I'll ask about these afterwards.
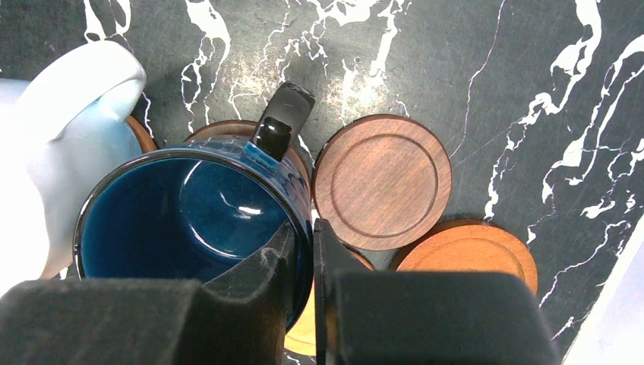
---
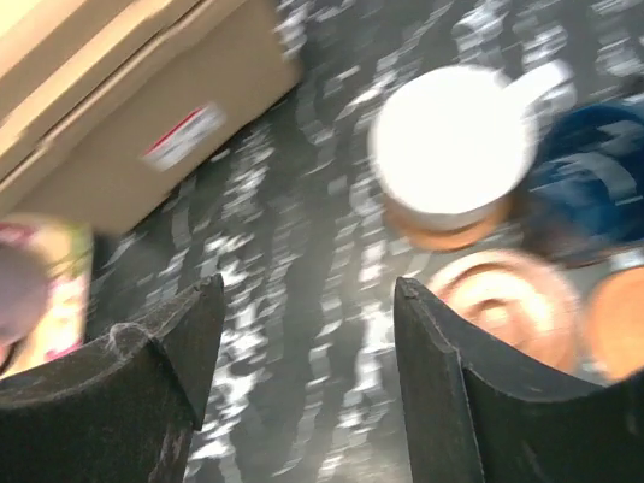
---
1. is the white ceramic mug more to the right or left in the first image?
left
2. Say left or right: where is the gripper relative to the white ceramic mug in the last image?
left
